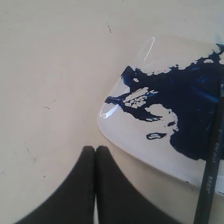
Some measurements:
The straight-line distance between the gripper tips and the plate near x=140, y=140 is 15.9 cm.
In the left-right direction, the brush near x=214, y=163 is displaced from the claw by 12.2 cm to the right.
In the end effector frame, the vertical misalignment between the approach axis and the brush near x=214, y=163 is 7.0 cm down.
Depth-wise, along the approach, the brush near x=214, y=163 lies in front of the fingers by 9.8 cm.
